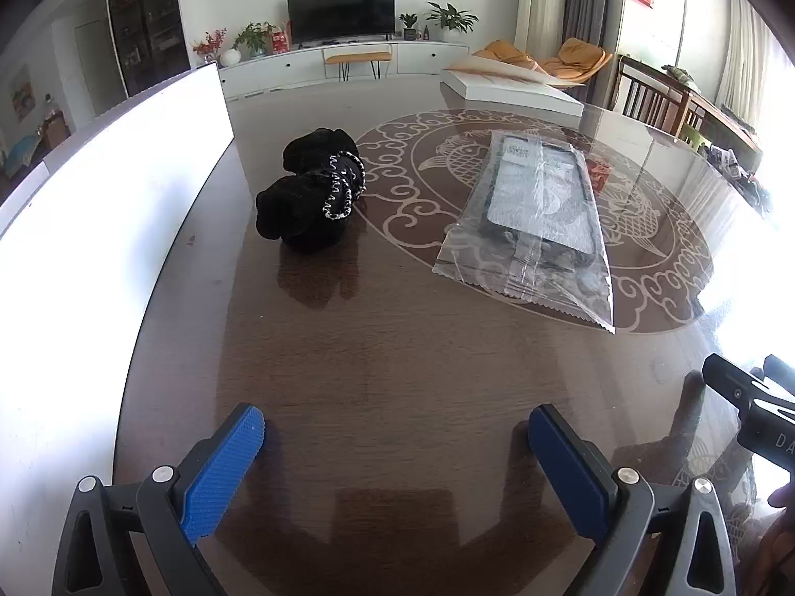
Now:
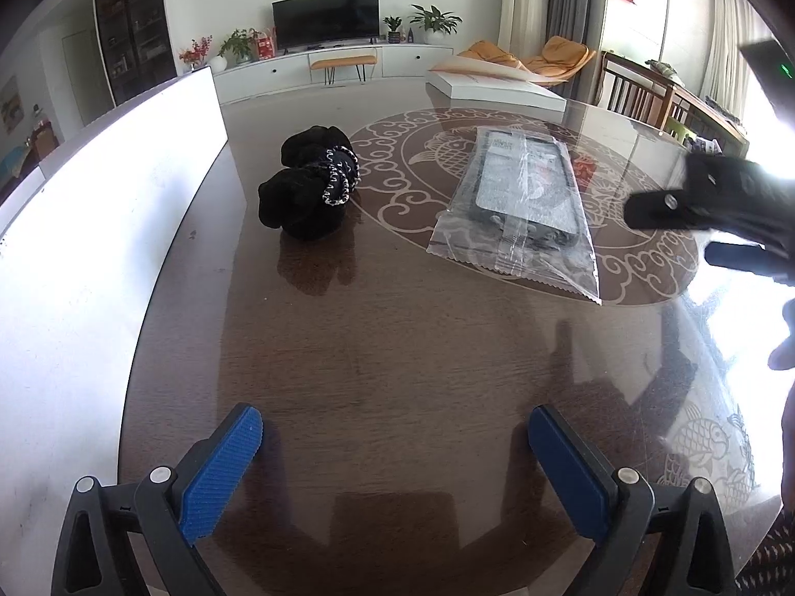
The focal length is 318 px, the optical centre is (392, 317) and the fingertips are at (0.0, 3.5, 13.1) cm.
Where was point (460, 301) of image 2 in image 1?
[466, 327]
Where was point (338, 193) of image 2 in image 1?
[339, 206]
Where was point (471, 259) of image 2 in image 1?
[480, 281]
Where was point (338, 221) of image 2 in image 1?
[340, 233]
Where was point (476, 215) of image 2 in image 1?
[488, 231]
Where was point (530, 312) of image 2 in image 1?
[539, 341]
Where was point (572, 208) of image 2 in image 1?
[588, 225]
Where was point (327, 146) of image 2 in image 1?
[331, 151]
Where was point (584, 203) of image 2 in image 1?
[601, 218]
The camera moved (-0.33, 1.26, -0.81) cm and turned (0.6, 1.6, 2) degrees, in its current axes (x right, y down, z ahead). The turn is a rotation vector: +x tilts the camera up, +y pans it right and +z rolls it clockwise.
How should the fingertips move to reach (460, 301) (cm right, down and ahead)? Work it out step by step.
Same point in image 1: (466, 327)
Lens distortion: small
Without the rotation = (466, 327) rotated by (-0.6, -1.6, -2) degrees = (457, 328)
Disparity in y = 328 − 301 = 27 px
Pixels from centre = 328 − 317 = 11 px
Depth = (focal length × move down − pixels from centre × move ahead) / disparity = (318 × 1.26 − 11 × (-0.81)) / 27 = (400.68 − (-8.91)) / 27 = 409.59 / 27 = 15.2 cm
Right of the camera = (x − centre x) × depth / focal length = (460 − 392) × 15.2 / 318 = 3.3 cm
Down from the camera = (y − centre y) × depth / focal length = (301 − 317) × 15.2 / 318 = -0.8 cm
Offset = (right, down, depth) − fingertips = (3.3, -0.8, 15.2) − (0.0, 3.5, 13.1) = (3.3, -4.3, 2.1) cm
Would the fingertips close on that exact spot? no
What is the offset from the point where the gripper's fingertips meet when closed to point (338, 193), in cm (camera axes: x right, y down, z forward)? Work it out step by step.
Same point in image 1: (339, 206)
Lens distortion: too large to triangulate
Depth ≈ 15.6 cm
Right of the camera ≈ -2.8 cm
Down from the camera ≈ -6.5 cm
Offset = (right, down, depth) − fingertips = (-2.8, -6.5, 15.6) − (0.0, 3.5, 13.1) = (-2.8, -10.0, 2.5) cm
Would the fingertips close on that exact spot? no
